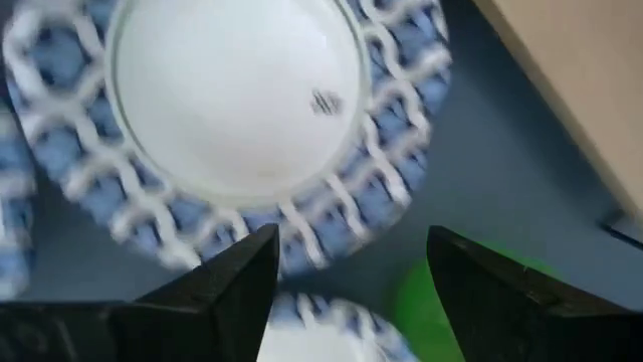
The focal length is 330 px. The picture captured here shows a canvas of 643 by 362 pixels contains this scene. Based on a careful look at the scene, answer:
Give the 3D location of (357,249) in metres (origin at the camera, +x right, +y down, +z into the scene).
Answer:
(0.022, 0.044, 0.210)

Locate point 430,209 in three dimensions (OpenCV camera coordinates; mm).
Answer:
(68, 18, 208)

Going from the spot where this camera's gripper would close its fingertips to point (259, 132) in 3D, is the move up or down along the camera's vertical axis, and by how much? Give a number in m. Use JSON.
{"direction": "up", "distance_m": 0.046}

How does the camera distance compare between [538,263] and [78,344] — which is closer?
[78,344]

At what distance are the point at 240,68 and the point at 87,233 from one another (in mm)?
133

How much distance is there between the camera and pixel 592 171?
0.212 metres

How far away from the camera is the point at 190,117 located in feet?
0.570

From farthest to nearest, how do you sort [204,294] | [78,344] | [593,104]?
[593,104] → [204,294] → [78,344]

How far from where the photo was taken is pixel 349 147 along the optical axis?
182 mm

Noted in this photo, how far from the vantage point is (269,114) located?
17.9 cm

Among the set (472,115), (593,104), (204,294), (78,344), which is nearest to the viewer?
(78,344)

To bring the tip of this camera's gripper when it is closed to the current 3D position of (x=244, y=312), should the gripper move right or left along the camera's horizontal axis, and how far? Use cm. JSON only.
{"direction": "left", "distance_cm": 2.8}

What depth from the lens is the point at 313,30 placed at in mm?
168

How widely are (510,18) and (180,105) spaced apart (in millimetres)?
162

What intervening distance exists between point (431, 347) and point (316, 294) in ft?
0.251

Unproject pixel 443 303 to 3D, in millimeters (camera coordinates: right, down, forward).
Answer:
(34, 34, 92)

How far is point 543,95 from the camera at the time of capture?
0.156 m

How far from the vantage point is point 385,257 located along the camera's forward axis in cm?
21.4

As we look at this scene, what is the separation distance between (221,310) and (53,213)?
0.602ft

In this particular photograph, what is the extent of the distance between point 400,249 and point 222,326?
16.9 centimetres

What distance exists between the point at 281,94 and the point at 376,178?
6.8 centimetres

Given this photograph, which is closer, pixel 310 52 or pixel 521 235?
pixel 310 52

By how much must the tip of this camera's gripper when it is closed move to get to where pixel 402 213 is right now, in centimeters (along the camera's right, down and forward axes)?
(3.9, 0.2, 9.7)

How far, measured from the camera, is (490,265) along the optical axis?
0.238 feet

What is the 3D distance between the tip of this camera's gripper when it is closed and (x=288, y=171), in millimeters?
88

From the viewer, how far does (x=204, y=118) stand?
175 millimetres

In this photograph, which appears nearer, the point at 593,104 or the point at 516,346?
the point at 516,346
